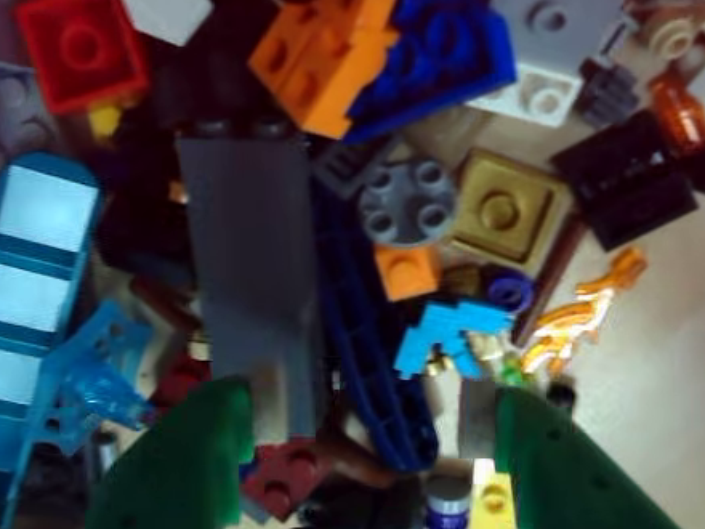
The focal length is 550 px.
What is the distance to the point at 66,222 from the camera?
132 millimetres

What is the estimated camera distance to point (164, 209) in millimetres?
135

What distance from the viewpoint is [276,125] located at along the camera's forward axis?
0.370 ft

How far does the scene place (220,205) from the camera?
0.120m

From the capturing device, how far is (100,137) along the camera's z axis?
13.1 cm

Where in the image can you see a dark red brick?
(281, 475)

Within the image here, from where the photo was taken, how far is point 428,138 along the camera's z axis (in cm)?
13.7

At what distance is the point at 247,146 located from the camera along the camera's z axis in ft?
0.375
